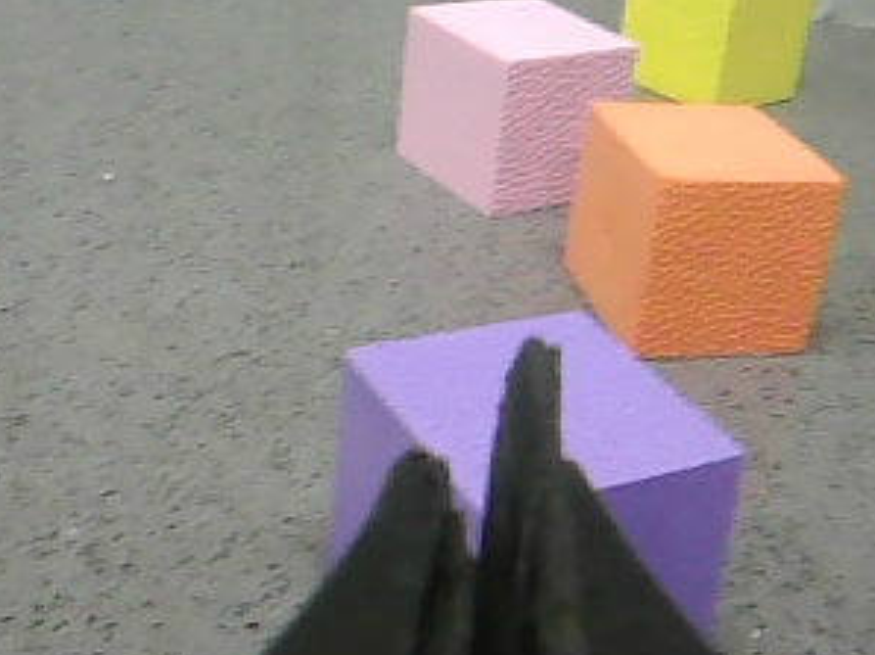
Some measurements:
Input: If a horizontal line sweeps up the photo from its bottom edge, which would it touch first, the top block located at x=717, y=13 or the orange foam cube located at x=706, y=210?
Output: the orange foam cube
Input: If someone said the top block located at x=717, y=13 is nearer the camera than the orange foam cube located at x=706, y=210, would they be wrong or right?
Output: wrong
